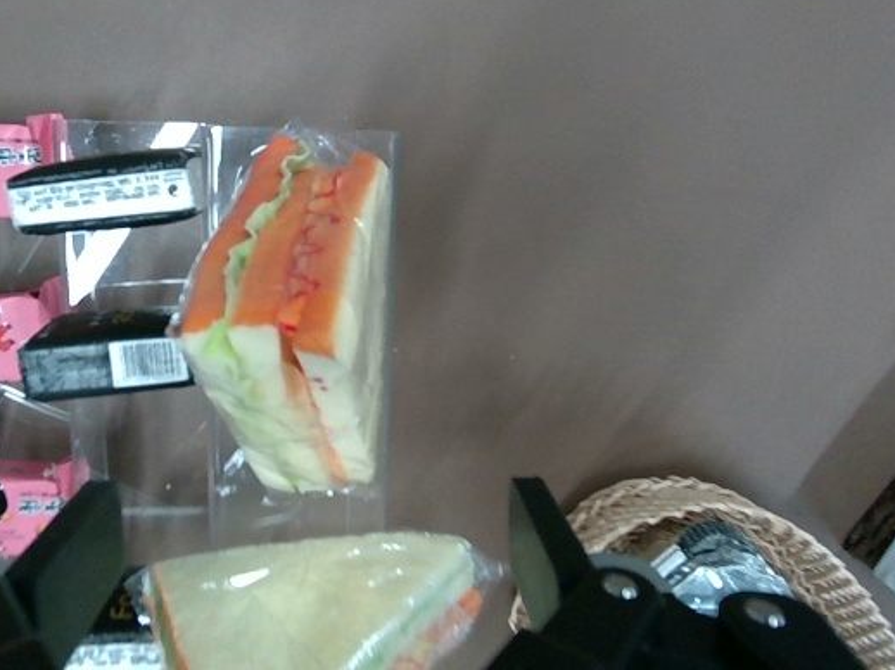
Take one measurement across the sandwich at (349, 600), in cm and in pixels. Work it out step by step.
Actual size ≈ 14.7 cm
Edges: (149, 600), (482, 600)
Size in the image = 482 − 149 = 333 px
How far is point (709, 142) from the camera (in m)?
0.434
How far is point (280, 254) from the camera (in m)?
0.196
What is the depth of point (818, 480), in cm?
48.9
